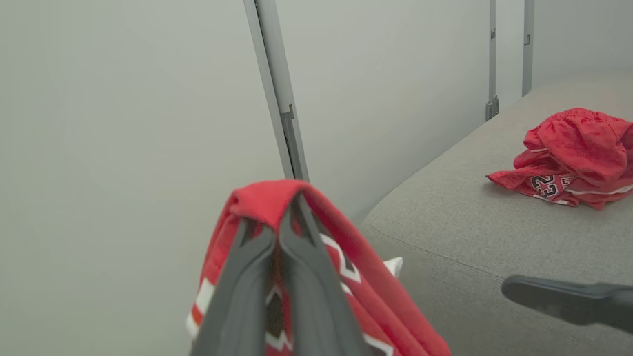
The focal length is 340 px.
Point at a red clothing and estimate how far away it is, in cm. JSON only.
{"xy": [583, 163], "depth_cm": 40.4}
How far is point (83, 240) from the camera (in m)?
0.528
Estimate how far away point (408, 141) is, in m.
1.111
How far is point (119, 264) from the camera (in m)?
0.571
